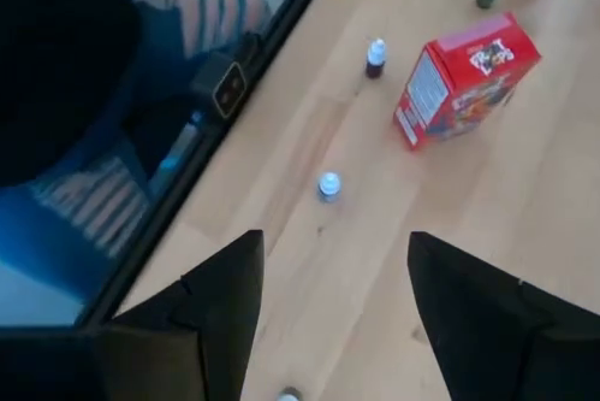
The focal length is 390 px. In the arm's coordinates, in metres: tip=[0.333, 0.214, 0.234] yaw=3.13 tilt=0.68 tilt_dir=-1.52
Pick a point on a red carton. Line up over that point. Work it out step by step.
Red carton: pixel (475, 63)
Going straight down, the gripper lands at: (330, 293)
Error right in the image ≈ 0.100 m
Error up in the image ≈ 0.146 m
Image right, in the arm's axes = (cos(yaw), sin(yaw)) = (cos(3.13), sin(3.13)) = (-1.000, 0.012)
Image up, in the arm's axes = (-sin(yaw), cos(yaw)) = (-0.012, -1.000)
Move = error right × image right + error up × image up = 0.100 × (-1.000, 0.012) + 0.146 × (-0.012, -1.000) = (-0.102, -0.145) m
Goal = tip + move = (0.333, 0.214) + (-0.102, -0.145) = (0.231, 0.069) m
Distance to move = √((-0.102)² + (-0.145)²) = 0.177 m
Lined up before the move (within 0.02 m)? 0.177 ≥ 0.02, so no
